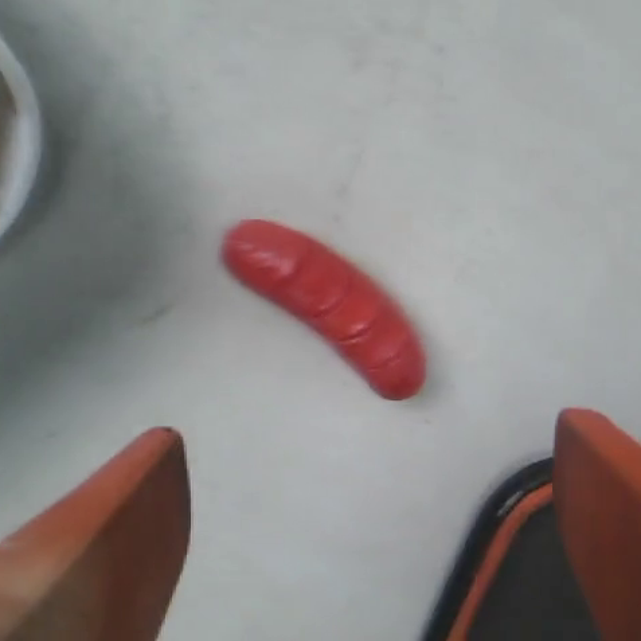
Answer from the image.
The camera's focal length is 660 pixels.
> In this picture, how far from the camera is the sausage?
A: 23.2 cm
B: 33.1 cm
A: 23.2 cm
> To pick up the sausage, how wide is it across?
A: 2.7 cm
B: 4.9 cm
C: 9.0 cm
D: 16.5 cm
A: 2.7 cm
> longest dimension the sausage
A: 15.6 cm
B: 8.8 cm
B: 8.8 cm
